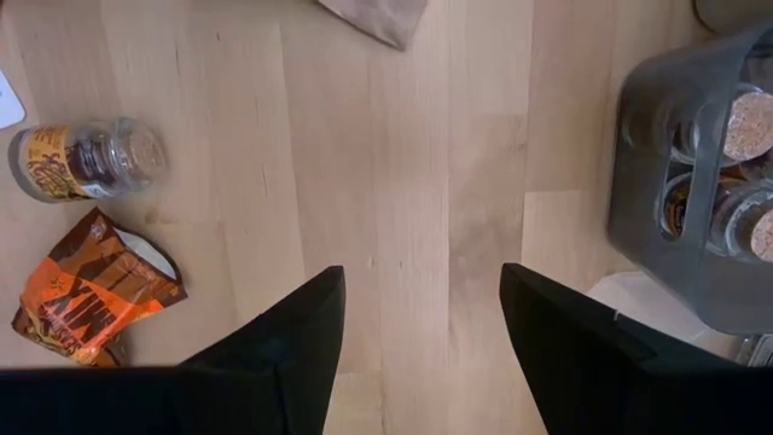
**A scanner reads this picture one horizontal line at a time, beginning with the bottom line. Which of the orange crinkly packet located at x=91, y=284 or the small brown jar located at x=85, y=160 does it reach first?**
the orange crinkly packet

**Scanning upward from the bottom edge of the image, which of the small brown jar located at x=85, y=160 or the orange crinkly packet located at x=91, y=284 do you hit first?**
the orange crinkly packet

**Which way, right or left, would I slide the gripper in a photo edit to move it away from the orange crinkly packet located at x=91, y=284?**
right

